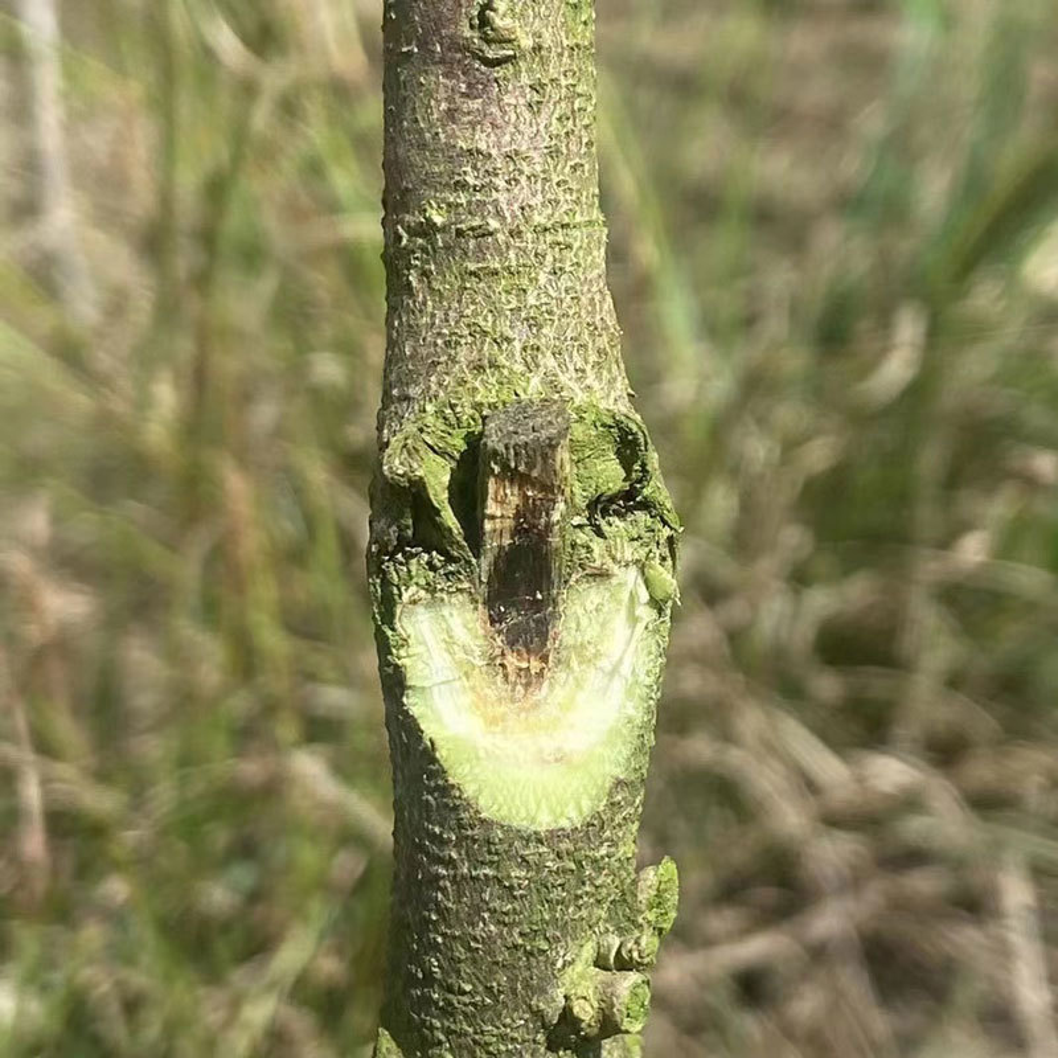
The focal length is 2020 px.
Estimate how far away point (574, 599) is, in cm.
17.0
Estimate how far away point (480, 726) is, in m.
0.167
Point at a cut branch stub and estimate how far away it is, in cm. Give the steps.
Pixel: (525, 530)
Opposite edges: (520, 684), (528, 401)
Size in the image = √((528 − 520)² + (684 − 401)²) = 283 px
Physical size ≈ 2.3 cm
Distance = focal length × physical size ÷ size in the image = 2020 × 2.3 ÷ 283 = 16.4 cm
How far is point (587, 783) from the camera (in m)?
0.168
